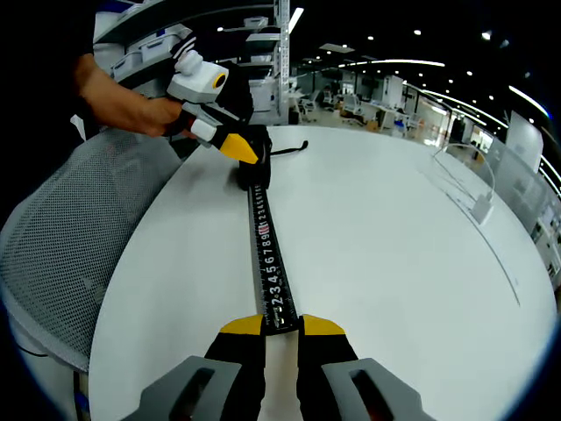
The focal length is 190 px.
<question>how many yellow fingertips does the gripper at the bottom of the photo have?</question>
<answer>two of them</answer>
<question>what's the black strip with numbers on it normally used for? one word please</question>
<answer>measuring</answer>
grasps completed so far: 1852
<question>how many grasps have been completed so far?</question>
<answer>1852 grasps have been completed so far.</answer>
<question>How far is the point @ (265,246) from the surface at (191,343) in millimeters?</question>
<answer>107 mm</answer>
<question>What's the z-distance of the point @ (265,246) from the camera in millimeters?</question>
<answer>166 mm</answer>
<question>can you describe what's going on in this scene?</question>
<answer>a gripper with yellow tips is at one end of a black measuring tape laid out on a white table. someone's arm is at the other end, holding another device with a yellow tip. behind them is a big open office with a dark ceiling and bright strip lights.</answer>
